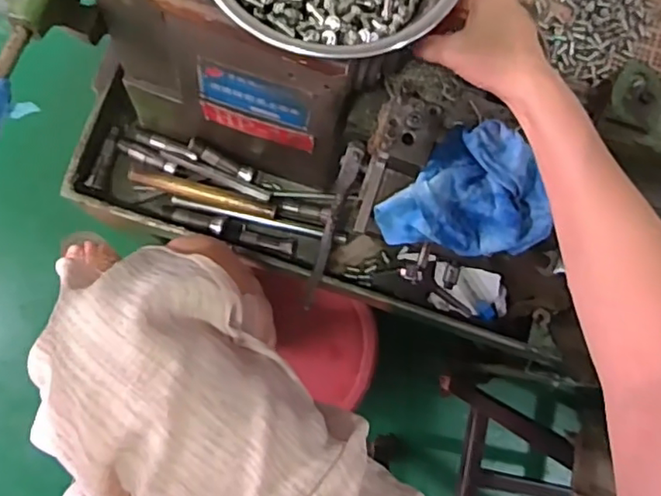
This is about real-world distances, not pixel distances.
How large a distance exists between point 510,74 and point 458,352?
34.70 inches

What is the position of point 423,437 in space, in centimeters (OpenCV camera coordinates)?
(20.2, 41.3, 131.7)

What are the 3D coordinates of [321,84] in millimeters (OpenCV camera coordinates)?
(-7, -130, 477)

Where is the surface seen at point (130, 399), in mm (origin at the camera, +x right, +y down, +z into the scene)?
(-135, 103, 409)

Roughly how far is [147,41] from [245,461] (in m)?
0.349

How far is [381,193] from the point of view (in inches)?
18.94

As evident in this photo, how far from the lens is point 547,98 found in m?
0.386

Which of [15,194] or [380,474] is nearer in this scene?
[380,474]

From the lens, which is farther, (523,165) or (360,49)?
(523,165)

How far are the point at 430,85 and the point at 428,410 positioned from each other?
943 millimetres

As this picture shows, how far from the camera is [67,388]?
1.373 ft

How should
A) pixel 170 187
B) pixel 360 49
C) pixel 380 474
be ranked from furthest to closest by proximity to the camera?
pixel 170 187 > pixel 380 474 > pixel 360 49

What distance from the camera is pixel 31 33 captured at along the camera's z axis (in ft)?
1.487

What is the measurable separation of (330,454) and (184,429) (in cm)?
11.2

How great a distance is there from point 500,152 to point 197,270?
25.6 cm

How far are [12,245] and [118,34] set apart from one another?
1.069 meters

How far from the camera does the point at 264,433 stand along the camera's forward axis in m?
0.434

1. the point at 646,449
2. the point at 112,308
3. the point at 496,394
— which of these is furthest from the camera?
the point at 496,394

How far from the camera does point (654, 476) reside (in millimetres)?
280

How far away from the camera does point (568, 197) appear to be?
14.78 inches

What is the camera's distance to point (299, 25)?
1.235 ft

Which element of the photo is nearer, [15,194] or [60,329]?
[60,329]

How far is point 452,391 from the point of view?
4.161 ft
